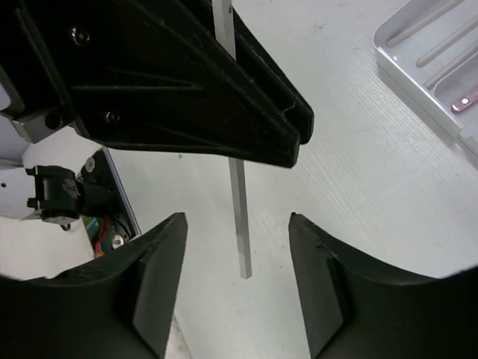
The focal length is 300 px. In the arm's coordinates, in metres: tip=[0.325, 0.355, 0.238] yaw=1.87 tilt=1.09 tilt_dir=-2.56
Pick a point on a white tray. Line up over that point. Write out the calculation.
White tray: pixel (399, 54)
Spot straight below the gripper: (333, 223)
Gap right in the image ~ 0.086 m
Gap up in the image ~ 0.188 m
Image right, in the arm's axes = (cos(yaw), sin(yaw)) = (cos(1.87), sin(1.87)) = (-0.295, 0.956)
Image up, in the arm's axes = (-sin(yaw), cos(yaw)) = (-0.956, -0.295)
Move = gap right * image right + gap up * image up = 0.086 * (-0.295, 0.956) + 0.188 * (-0.956, -0.295) = (-0.205, 0.027) m
Goal = tip + move = (0.325, 0.355) + (-0.205, 0.027) = (0.120, 0.382) m
Length of the move = sqrt((-0.205)**2 + 0.027**2) = 0.207 m
Lined up before the move (within 0.02 m)? 0.207 >= 0.02, so no
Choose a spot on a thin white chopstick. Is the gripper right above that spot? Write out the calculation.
Thin white chopstick: pixel (417, 25)
Spot straight below the gripper: (333, 223)
Gap right in the image ~ 0.107 m
Gap up in the image ~ 0.214 m
Image right, in the arm's axes = (cos(yaw), sin(yaw)) = (cos(1.87), sin(1.87)) = (-0.295, 0.956)
Image up, in the arm's axes = (-sin(yaw), cos(yaw)) = (-0.956, -0.295)
Move = gap right * image right + gap up * image up = 0.107 * (-0.295, 0.956) + 0.214 * (-0.956, -0.295) = (-0.236, 0.039) m
Goal = tip + move = (0.325, 0.355) + (-0.236, 0.039) = (0.089, 0.394) m
Length of the move = sqrt((-0.236)**2 + 0.039**2) = 0.239 m
Lined up (within 0.02 m)? 0.239 >= 0.02, so no
